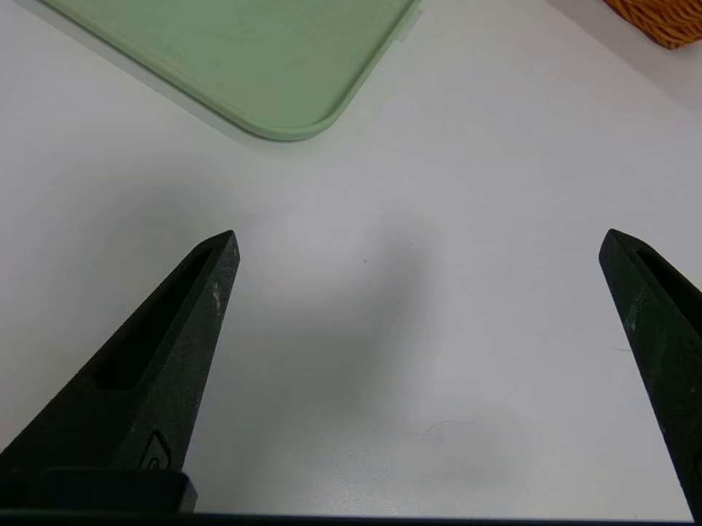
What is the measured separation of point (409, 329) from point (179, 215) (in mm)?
112

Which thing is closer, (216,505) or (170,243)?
(216,505)

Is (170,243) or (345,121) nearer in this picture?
(170,243)

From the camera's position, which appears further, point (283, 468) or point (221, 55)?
point (221, 55)

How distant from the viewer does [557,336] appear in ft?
0.78

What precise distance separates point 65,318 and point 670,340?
0.625 feet

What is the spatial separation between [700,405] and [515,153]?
213 millimetres

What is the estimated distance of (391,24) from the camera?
0.27 m

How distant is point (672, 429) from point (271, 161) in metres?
0.19

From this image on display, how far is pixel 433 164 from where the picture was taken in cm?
24.9

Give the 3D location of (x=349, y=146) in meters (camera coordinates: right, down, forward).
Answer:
(0.000, -0.058, 0.237)

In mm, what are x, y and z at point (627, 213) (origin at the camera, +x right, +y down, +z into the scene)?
(169, -30, 279)

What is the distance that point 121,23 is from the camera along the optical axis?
22.0 centimetres

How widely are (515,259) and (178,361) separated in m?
0.20

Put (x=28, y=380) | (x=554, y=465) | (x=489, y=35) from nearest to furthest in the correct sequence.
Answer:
(x=28, y=380) < (x=554, y=465) < (x=489, y=35)

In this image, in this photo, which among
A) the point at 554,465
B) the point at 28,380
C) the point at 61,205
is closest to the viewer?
the point at 28,380

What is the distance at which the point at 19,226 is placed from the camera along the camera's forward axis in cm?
18.5

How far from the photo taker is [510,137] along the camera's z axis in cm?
27.0

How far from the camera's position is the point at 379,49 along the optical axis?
25.6 cm

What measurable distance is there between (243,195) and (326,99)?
67 mm

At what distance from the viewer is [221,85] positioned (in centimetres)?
22.5

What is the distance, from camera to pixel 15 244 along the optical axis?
0.18 m

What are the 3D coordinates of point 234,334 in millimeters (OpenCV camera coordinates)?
(-47, 29, 195)
